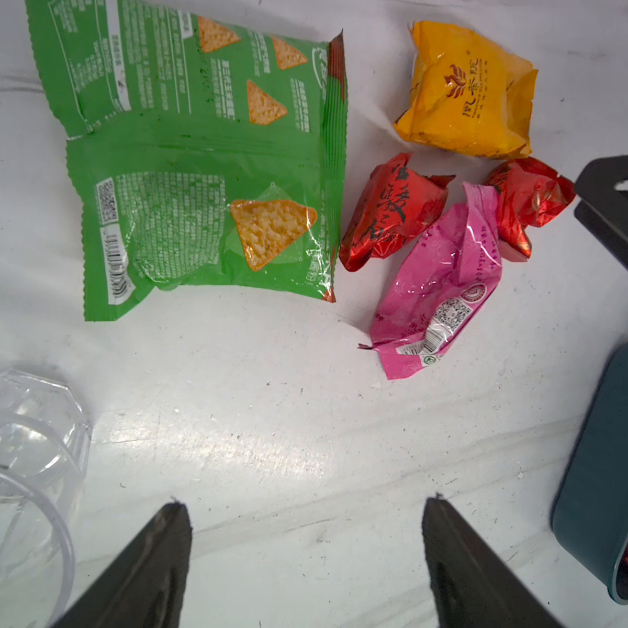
Prompt: A vertical line starts at the photo's centre and slides sideways. To reach a side edge without ever crossing the large green snack bag at pixel (200, 110), which way should it slide, left or right?
Response: right

Prompt: If an object sitting exactly at the photo's centre swapped places with the large green snack bag at pixel (200, 110), which way would the large green snack bag at pixel (200, 110) move, right or left?
Response: right

